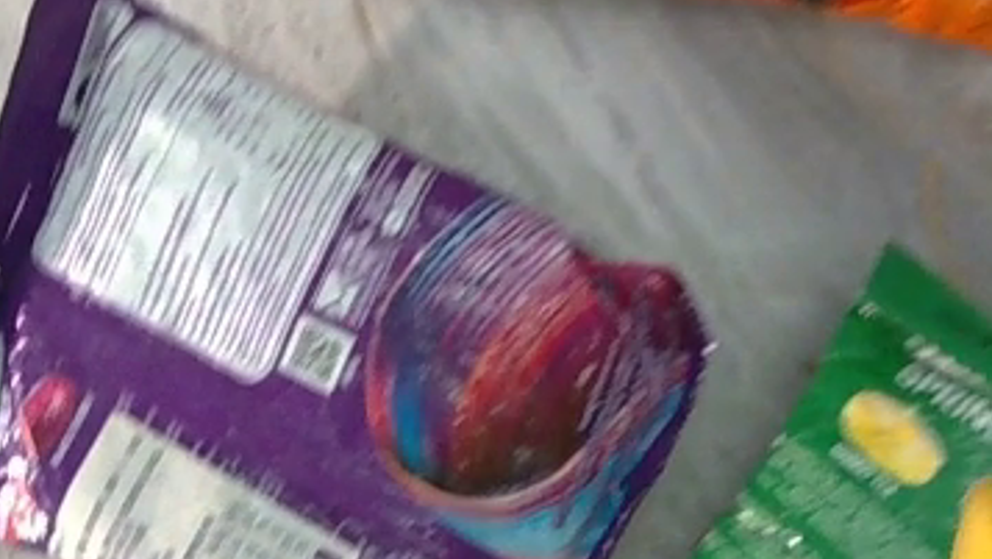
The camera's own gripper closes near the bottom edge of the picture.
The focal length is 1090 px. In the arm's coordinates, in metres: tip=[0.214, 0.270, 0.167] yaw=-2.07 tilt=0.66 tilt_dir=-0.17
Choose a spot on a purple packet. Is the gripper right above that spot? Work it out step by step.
Purple packet: pixel (298, 379)
Spot straight below the gripper: (579, 417)
Gap right in the picture ≈ -0.053 m
Gap up in the picture ≈ 0.009 m
Picture right, in the arm's axes = (cos(yaw), sin(yaw)) = (cos(-2.07), sin(-2.07)) = (-0.479, -0.878)
Picture up, in the arm's axes = (-sin(yaw), cos(yaw)) = (0.878, -0.479)
Move = gap right × picture right + gap up × picture up = -0.053 × (-0.479, -0.878) + 0.009 × (0.878, -0.479) = (0.033, 0.042) m
New position = tip + move = (0.214, 0.270) + (0.033, 0.042) = (0.247, 0.312) m
Distance to move = √(0.033² + 0.042²) = 0.053 m
Lined up (within 0.02 m)? 0.053 ≥ 0.02, so no
